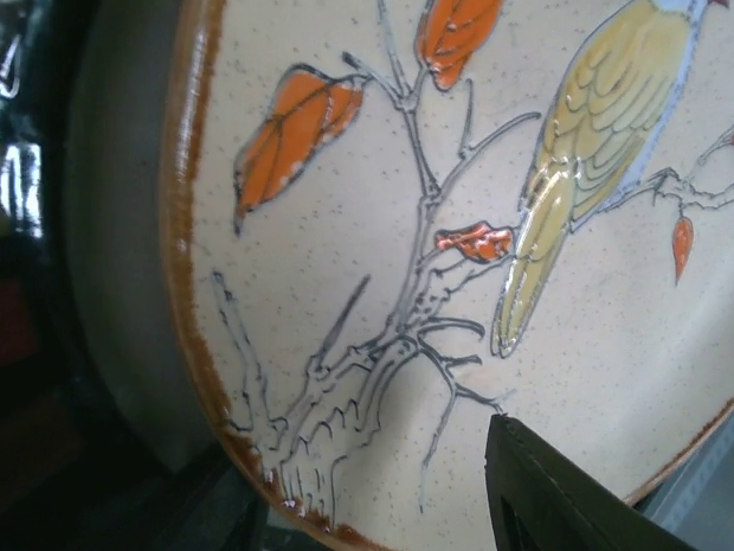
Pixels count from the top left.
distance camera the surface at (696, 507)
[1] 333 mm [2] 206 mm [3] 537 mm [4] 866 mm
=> 1
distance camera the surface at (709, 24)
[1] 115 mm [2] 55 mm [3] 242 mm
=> 1
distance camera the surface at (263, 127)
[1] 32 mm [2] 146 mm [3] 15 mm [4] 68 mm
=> 4
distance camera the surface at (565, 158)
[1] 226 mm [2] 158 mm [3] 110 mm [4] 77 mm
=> 3
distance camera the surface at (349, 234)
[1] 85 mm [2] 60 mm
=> 1
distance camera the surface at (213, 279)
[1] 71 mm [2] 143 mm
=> 1
